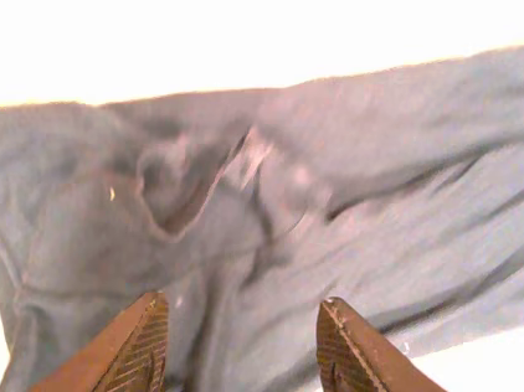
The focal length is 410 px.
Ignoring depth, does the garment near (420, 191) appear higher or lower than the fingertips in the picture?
higher
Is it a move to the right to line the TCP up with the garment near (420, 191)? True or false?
true
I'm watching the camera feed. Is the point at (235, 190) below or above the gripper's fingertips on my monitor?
above
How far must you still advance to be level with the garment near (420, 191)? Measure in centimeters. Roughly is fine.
~15 centimeters
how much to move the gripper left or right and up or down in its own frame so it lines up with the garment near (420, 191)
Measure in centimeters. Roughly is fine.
right: 11 centimeters; down: 5 centimeters
